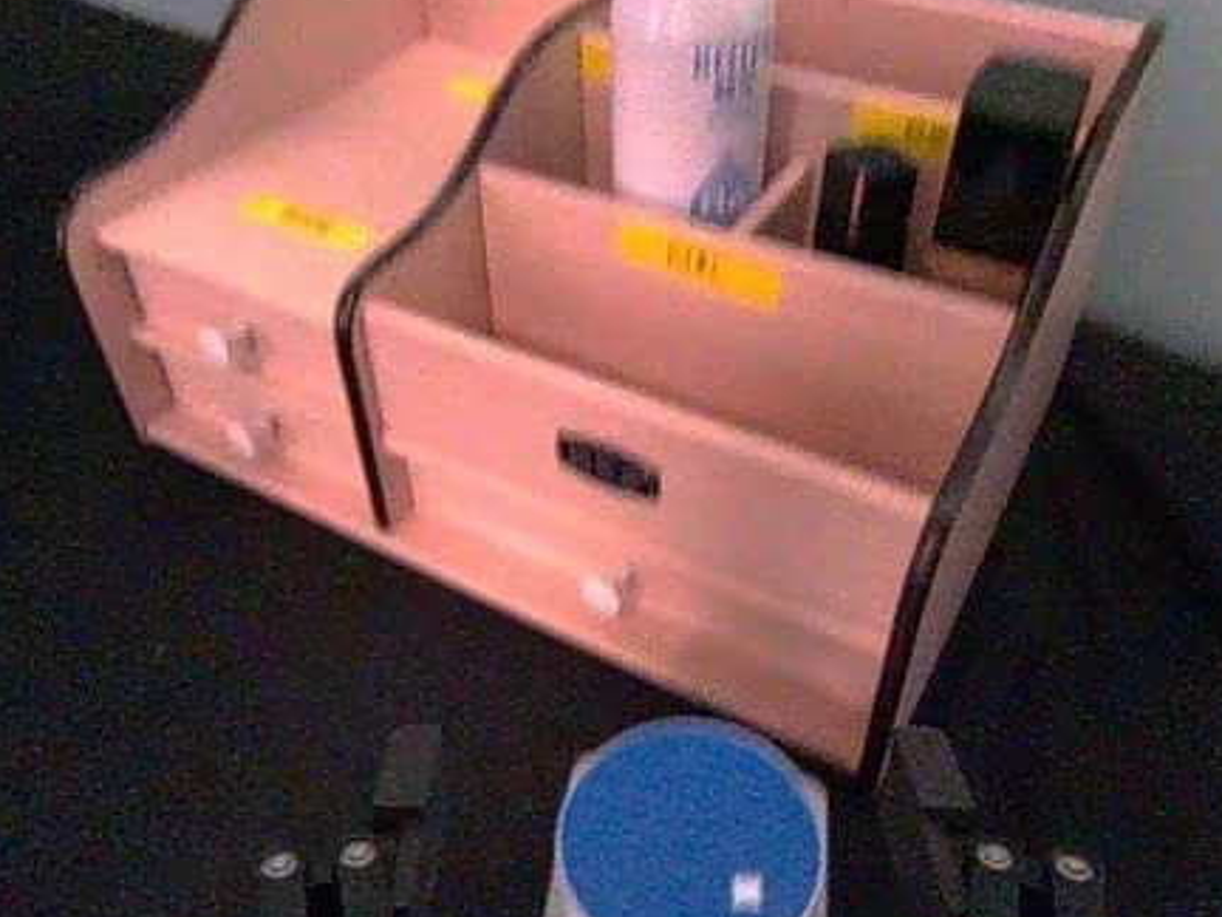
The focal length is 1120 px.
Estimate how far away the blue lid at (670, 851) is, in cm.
21.3
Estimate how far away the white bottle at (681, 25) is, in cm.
29.1
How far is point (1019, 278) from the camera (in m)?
0.28
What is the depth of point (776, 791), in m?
0.22
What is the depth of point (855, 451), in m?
0.32
